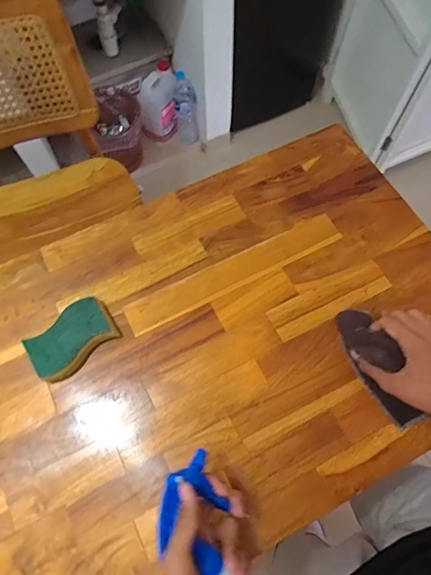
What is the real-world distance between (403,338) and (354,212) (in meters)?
0.229

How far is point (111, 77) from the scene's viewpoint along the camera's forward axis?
64.89 inches

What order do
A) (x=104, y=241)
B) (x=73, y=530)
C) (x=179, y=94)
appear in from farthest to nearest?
(x=179, y=94) → (x=104, y=241) → (x=73, y=530)

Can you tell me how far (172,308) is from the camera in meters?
0.556

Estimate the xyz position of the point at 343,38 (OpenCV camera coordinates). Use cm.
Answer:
(50.4, -97.9, 153.4)

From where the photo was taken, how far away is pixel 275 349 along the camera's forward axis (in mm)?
533

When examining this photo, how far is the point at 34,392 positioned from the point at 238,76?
5.938 ft

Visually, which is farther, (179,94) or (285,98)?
(285,98)

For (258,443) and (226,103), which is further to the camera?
(226,103)

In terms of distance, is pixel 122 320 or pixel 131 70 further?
pixel 131 70

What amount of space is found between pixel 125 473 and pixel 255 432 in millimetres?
167

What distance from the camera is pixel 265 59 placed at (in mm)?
1773

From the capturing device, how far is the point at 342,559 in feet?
1.794

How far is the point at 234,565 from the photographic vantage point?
1.221ft

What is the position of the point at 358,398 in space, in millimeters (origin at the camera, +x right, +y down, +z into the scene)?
(185, 144, 506)

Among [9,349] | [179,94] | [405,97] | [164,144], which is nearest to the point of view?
[9,349]

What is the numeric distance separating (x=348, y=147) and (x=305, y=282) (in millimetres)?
271

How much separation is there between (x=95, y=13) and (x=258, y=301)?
1326 mm

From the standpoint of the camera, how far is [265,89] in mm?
1879

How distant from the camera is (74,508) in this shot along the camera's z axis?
461 mm

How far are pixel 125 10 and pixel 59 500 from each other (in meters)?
1.671

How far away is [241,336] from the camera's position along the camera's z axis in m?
0.539

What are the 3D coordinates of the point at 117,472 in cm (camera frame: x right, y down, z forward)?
(-12.0, 22.5, 47.5)
